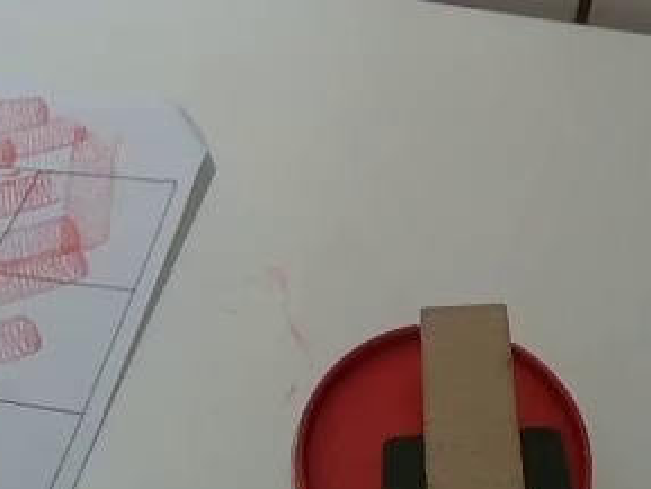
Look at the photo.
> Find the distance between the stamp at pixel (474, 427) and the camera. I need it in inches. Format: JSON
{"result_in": 6.5}
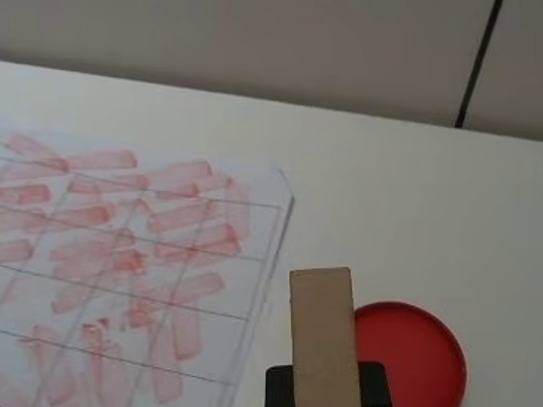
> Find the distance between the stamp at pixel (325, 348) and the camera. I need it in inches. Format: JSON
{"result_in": 6.3}
